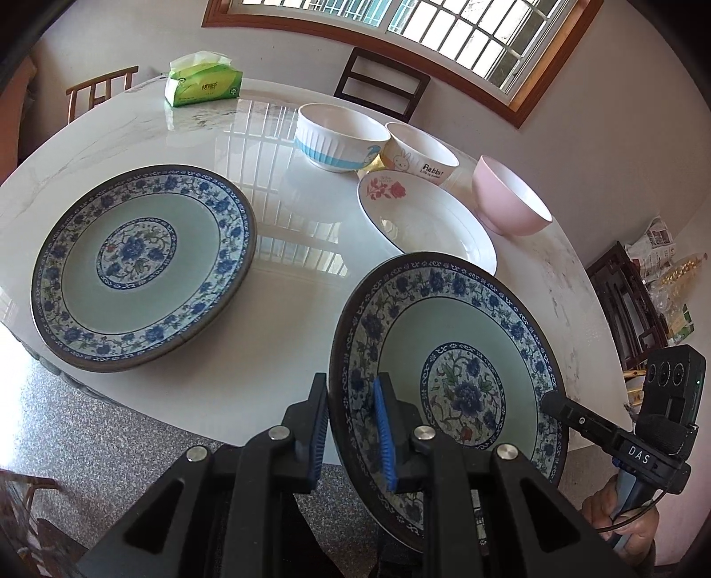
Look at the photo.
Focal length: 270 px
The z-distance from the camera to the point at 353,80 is thirty-three inches.
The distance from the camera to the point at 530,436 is six inches.
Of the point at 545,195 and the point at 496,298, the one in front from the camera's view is the point at 496,298.
